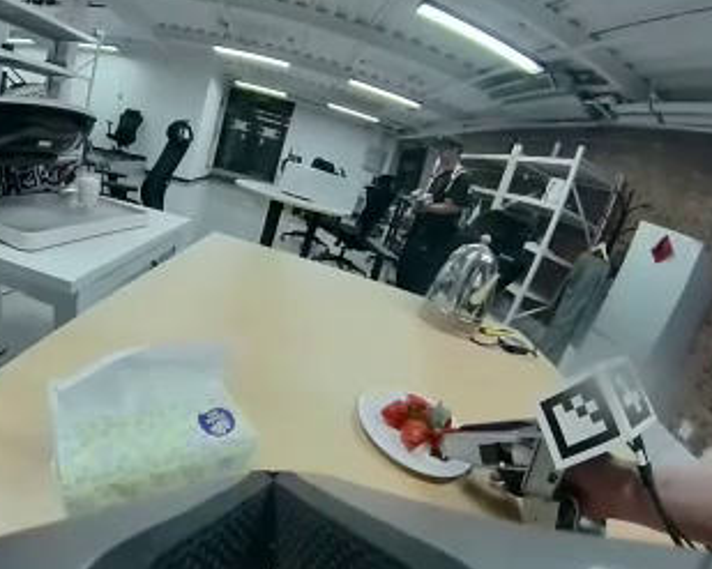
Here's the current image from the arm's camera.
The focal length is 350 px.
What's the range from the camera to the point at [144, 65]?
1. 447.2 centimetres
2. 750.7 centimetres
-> 1. 447.2 centimetres
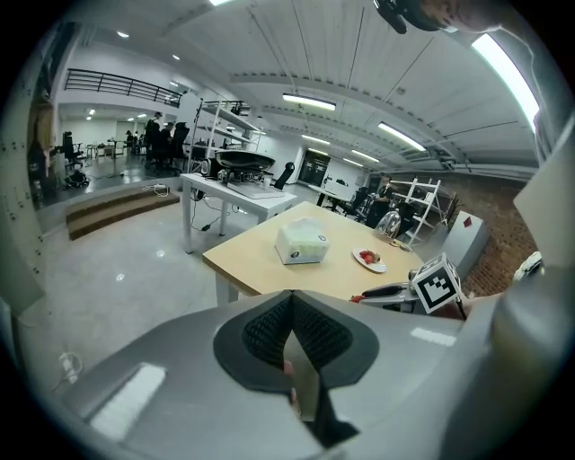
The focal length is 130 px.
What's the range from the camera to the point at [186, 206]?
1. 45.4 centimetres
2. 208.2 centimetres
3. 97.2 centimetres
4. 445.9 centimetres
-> 3. 97.2 centimetres
